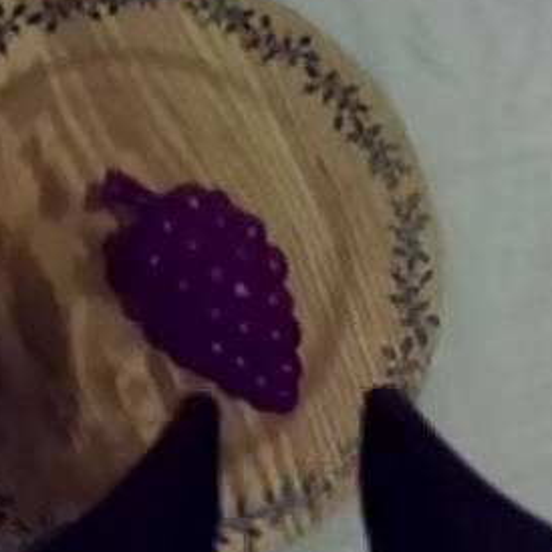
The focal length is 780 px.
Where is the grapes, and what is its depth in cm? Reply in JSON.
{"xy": [200, 289], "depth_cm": 37.3}
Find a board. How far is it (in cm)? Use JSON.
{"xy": [5, 212], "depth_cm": 39.2}
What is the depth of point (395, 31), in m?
0.46
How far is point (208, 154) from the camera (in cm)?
42.3
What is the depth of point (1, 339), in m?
0.38
